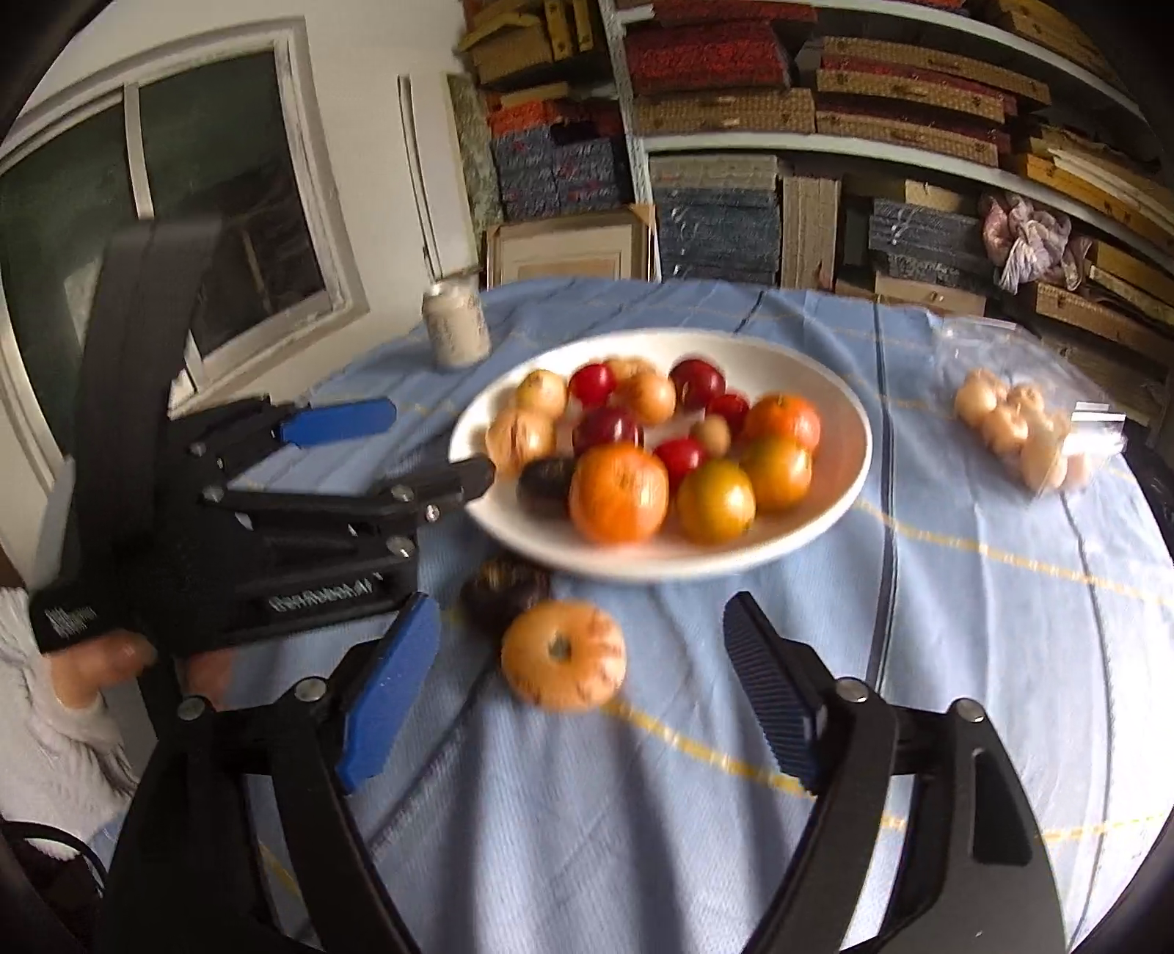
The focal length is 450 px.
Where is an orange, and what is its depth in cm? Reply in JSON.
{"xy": [617, 485], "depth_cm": 19.6}
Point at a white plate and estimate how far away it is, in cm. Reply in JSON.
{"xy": [756, 365], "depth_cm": 31.7}
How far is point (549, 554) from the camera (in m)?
0.188
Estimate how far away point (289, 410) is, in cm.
16.6
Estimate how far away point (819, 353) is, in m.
0.375
